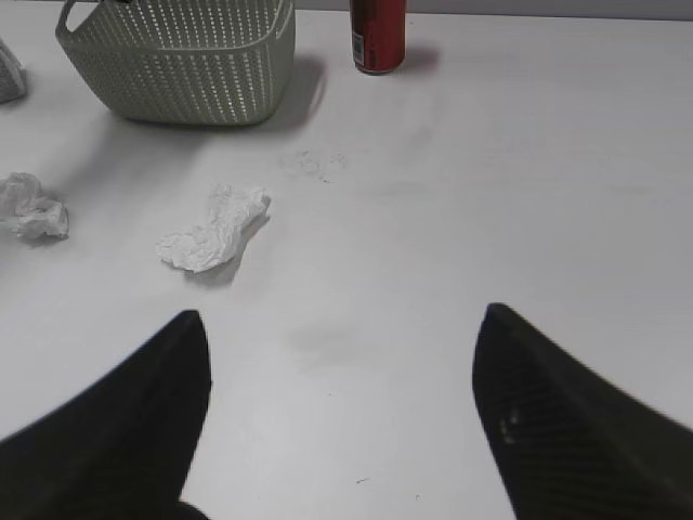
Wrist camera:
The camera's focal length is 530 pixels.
With the gripper as reference, the basket at (185, 55) sits to the left.
To be aimed dead at the basket at (185, 55), I should move in my camera view up.
